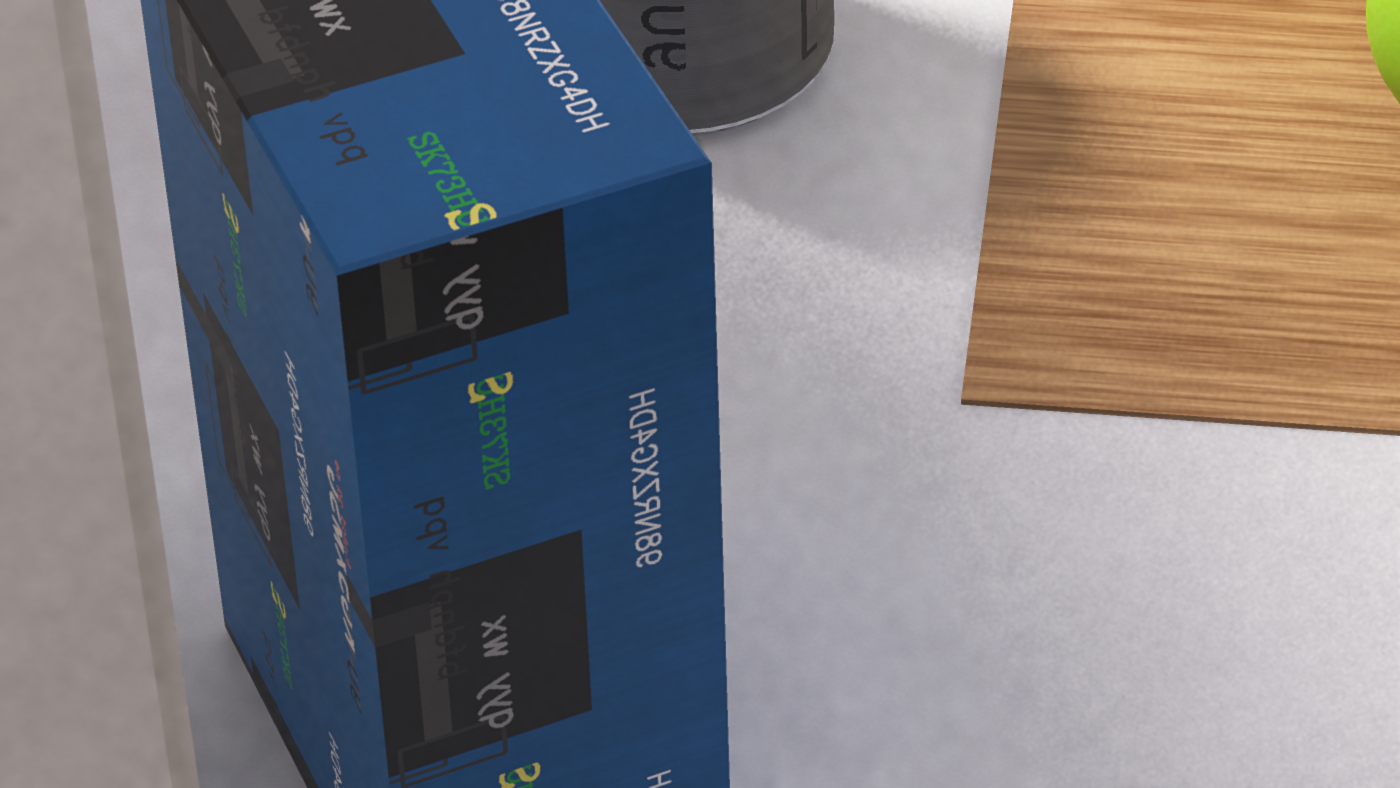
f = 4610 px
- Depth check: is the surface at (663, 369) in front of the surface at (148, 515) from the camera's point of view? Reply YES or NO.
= NO
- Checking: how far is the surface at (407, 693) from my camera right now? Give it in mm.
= 739
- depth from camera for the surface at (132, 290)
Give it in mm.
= 922
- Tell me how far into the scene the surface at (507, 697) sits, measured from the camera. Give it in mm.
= 750
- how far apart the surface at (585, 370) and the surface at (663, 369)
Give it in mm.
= 14
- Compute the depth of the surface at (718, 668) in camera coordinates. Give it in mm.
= 767
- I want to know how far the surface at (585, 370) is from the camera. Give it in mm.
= 710
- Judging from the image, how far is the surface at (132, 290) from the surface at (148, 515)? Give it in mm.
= 420
